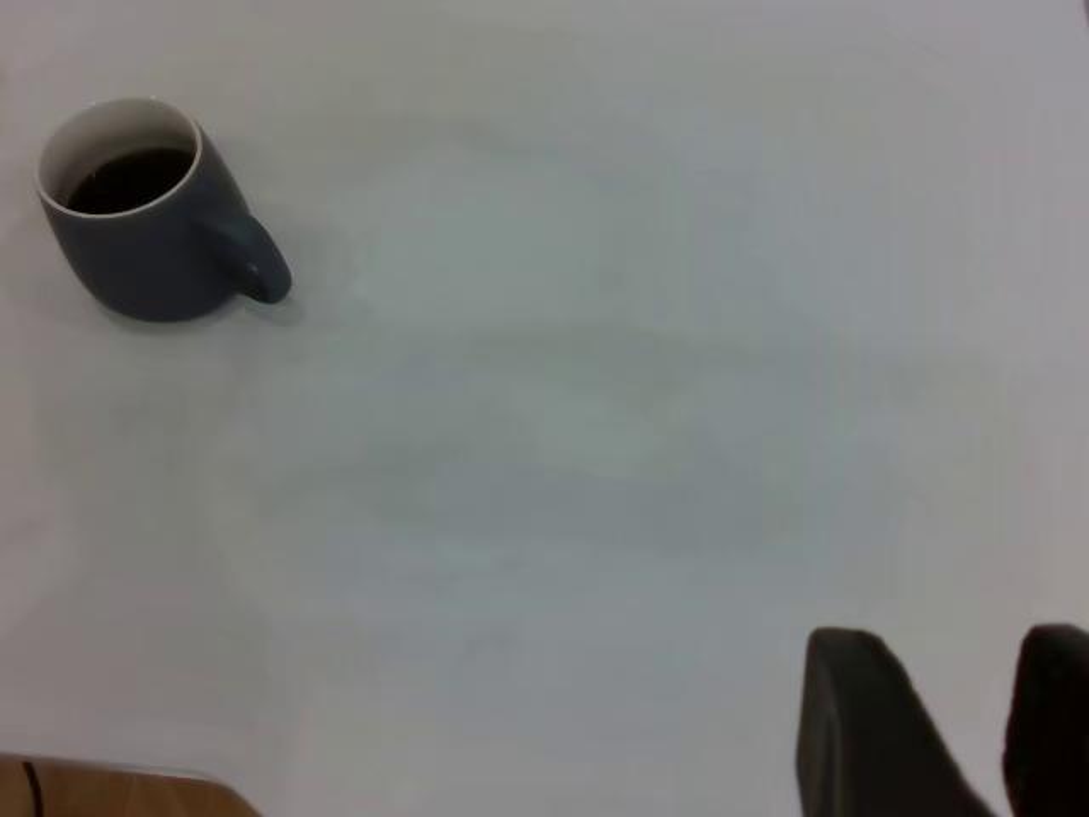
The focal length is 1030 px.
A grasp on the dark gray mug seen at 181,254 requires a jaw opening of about 94mm.
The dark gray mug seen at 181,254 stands 94mm high.
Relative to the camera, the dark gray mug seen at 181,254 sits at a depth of 528mm.
